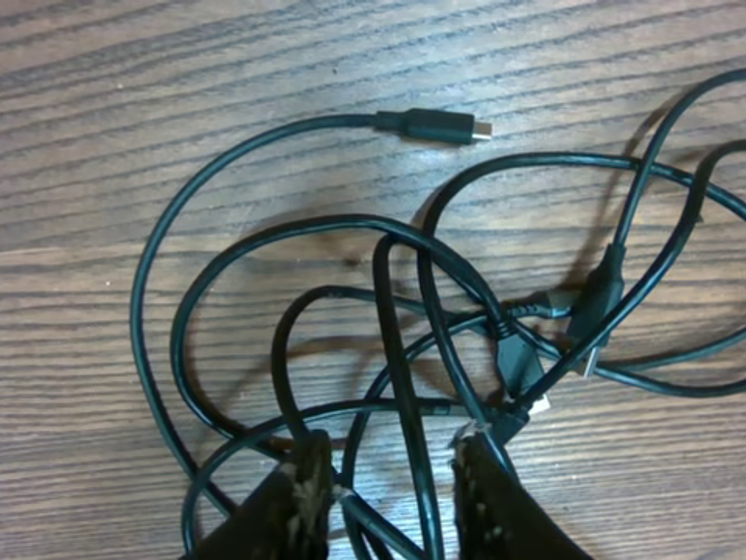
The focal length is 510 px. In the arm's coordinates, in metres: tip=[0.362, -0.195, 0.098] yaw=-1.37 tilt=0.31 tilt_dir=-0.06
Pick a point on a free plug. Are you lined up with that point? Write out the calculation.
Free plug: pixel (437, 126)
Where the gripper would land: (375, 325)
Offset right in the picture: about 0.022 m
Offset up in the picture: about 0.074 m
Picture right, in the arm's axes = (cos(yaw), sin(yaw)) = (cos(-1.37), sin(-1.37)) = (0.199, -0.980)
Picture up, in the arm's axes = (-sin(yaw), cos(yaw)) = (0.980, 0.199)
Move = offset right * picture right + offset up * picture up = 0.022 * (0.199, -0.980) + 0.074 * (0.980, 0.199) = (0.077, -0.007) m
Goal = tip + move = (0.362, -0.195) + (0.077, -0.007) = (0.439, -0.202) m
Length of the move = sqrt(0.077^2 + (-0.007)^2) = 0.077 m
Lined up (within 0.02 m)? 0.077 >= 0.02, so no
